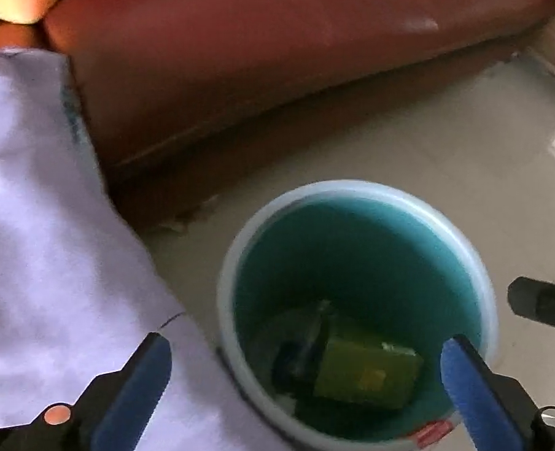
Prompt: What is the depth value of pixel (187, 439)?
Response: 16.0 centimeters

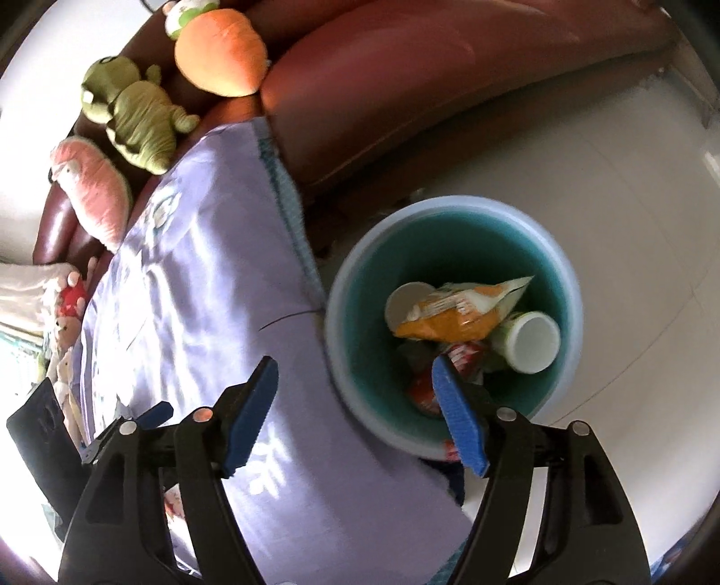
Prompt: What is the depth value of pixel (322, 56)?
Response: 43.8 centimeters

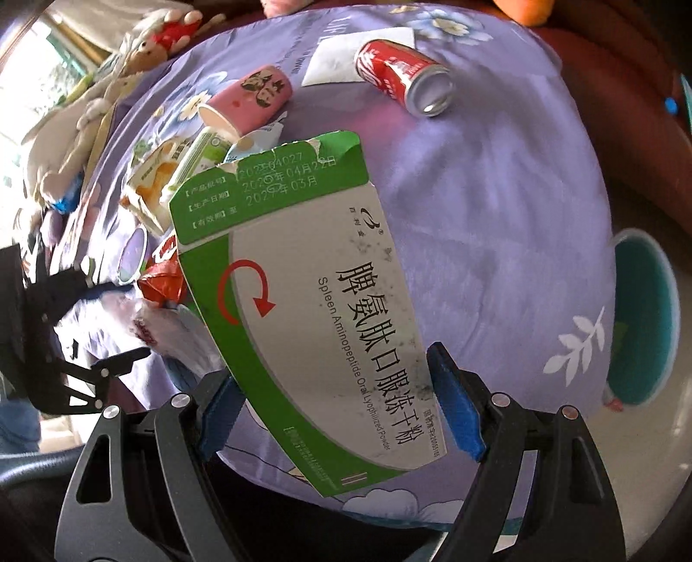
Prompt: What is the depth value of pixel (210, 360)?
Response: 19.5 centimeters

